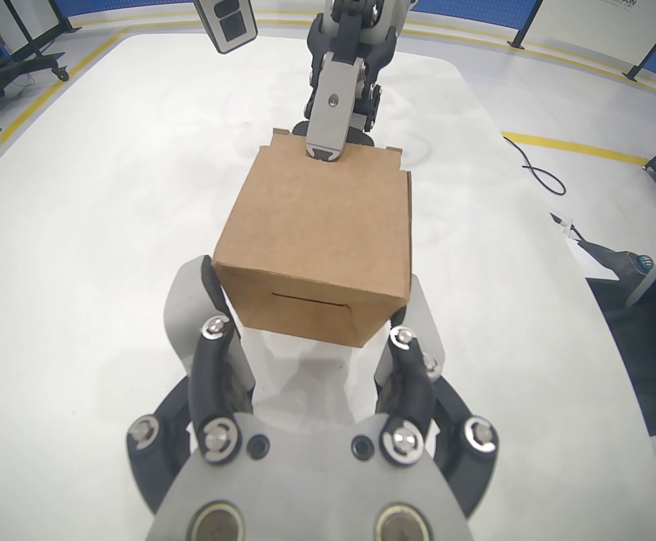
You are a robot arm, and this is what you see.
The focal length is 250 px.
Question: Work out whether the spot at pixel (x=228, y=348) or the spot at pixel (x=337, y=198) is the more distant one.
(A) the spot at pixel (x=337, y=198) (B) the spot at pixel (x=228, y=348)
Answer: A

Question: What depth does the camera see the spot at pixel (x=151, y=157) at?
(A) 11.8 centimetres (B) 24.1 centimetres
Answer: B

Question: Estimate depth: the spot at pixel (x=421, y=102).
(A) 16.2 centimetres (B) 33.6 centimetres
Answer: B

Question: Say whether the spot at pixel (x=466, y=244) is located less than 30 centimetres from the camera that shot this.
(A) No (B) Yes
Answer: B

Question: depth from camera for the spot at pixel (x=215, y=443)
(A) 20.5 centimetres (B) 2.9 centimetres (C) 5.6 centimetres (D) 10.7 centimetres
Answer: C

